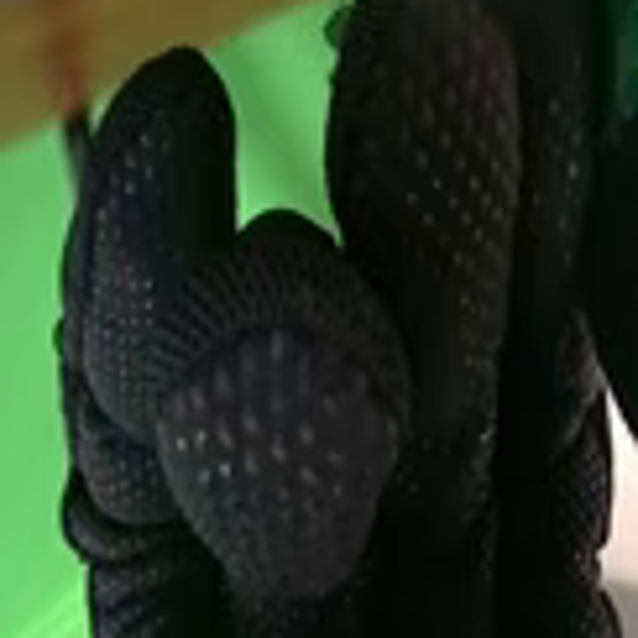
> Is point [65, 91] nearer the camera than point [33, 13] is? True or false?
false
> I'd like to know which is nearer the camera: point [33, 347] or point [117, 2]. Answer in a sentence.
Point [117, 2] is closer.
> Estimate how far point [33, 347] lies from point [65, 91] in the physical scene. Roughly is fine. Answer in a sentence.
I'd say 822 mm.
